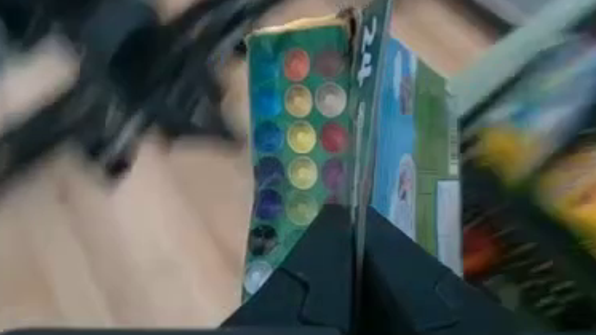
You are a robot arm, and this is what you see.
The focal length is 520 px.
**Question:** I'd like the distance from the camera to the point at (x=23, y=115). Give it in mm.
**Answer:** 674 mm

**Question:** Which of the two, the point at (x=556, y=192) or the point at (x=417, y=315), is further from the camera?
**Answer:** The point at (x=556, y=192)

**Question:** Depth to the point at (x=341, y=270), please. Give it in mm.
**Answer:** 76 mm

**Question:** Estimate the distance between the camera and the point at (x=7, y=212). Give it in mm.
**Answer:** 626 mm

